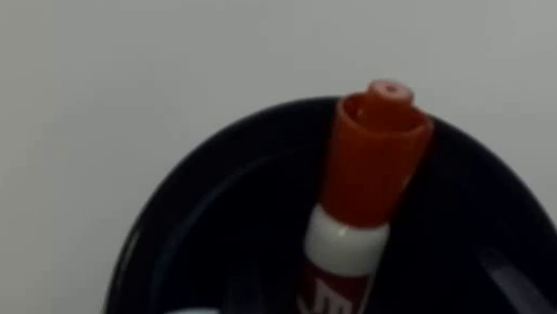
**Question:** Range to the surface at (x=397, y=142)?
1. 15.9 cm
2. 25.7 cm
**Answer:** 1

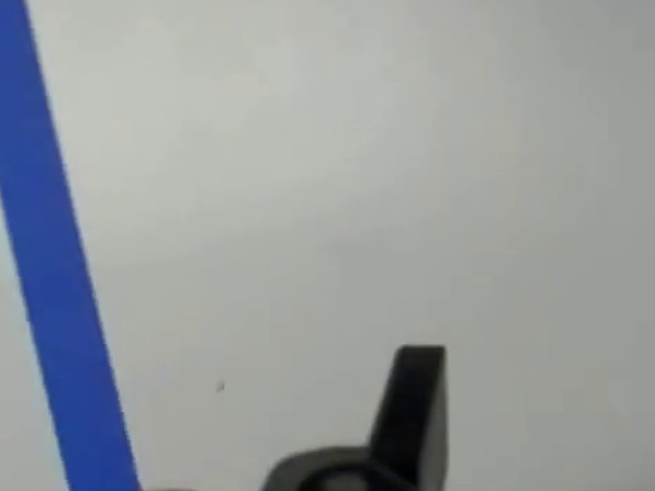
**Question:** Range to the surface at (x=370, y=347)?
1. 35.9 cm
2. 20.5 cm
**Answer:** 1

